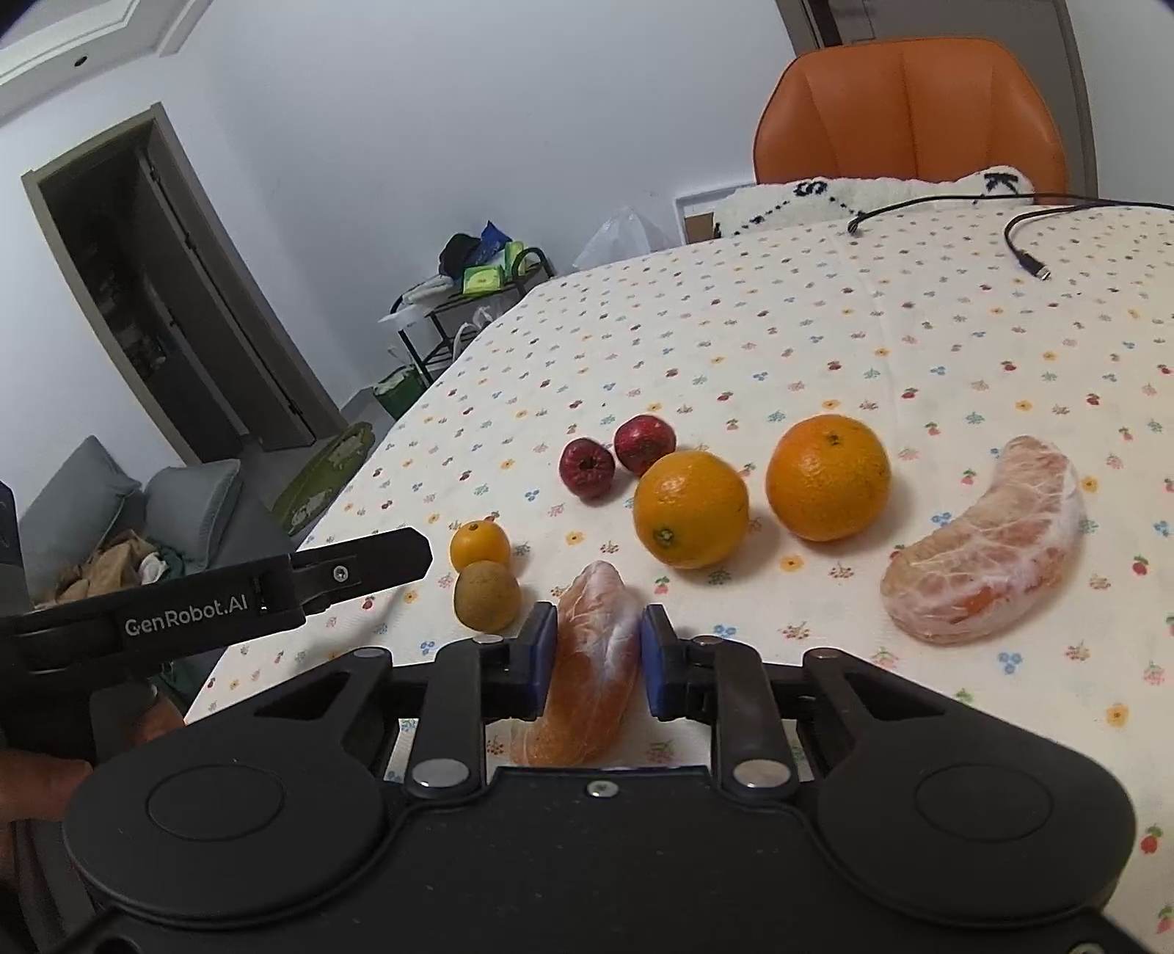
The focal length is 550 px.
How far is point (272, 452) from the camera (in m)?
2.87
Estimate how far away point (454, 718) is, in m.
0.07
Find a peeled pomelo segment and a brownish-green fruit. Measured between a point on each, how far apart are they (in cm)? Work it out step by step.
Peeled pomelo segment: at (980, 571), depth ≈ 12.0 cm
Brownish-green fruit: at (486, 597), depth ≈ 19.0 cm
Offset across the image ≈ 14.3 cm
Depth offset = 19.0 - 12.0 = 7.0 cm
Straight-line distance = √(offset across the image² + depth offset²) = √(14.3² + 7.0²) = 15.9 cm
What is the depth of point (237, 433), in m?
3.04
